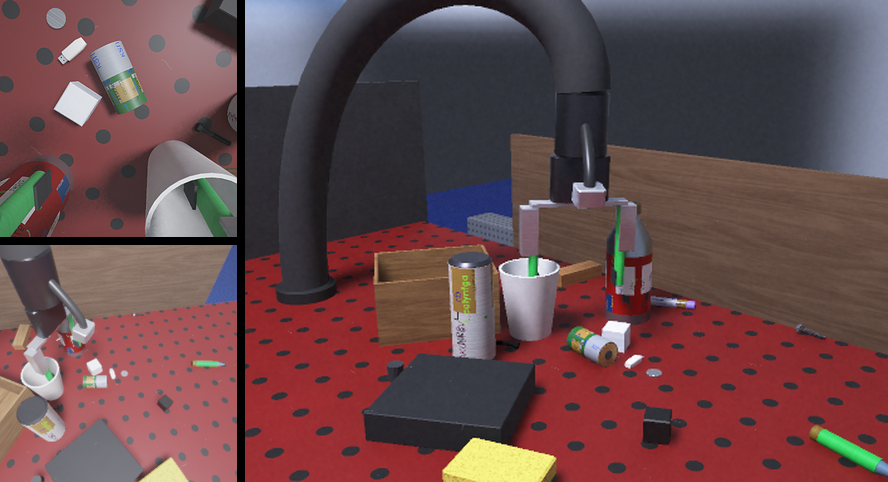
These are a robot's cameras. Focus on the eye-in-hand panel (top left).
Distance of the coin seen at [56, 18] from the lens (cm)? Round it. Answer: approximately 18 cm
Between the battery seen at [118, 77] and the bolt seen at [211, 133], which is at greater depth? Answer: the bolt
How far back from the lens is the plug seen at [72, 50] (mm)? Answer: approximately 181 mm
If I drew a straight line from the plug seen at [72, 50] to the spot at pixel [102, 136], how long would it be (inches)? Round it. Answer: approximately 4 in
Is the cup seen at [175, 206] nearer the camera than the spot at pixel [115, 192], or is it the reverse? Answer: the cup seen at [175, 206]
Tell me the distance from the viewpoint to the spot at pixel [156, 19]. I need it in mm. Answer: approximately 178 mm
